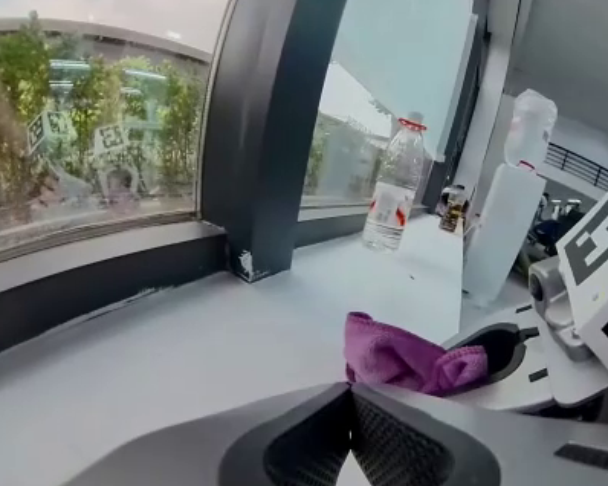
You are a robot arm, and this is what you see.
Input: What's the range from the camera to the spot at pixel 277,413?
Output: About 7 cm
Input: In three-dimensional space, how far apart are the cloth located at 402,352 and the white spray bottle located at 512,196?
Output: About 150 cm
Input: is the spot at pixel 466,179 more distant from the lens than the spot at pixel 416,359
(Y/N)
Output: Y
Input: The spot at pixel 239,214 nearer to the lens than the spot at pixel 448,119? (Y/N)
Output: Y
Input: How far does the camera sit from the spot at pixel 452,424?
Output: About 5 cm
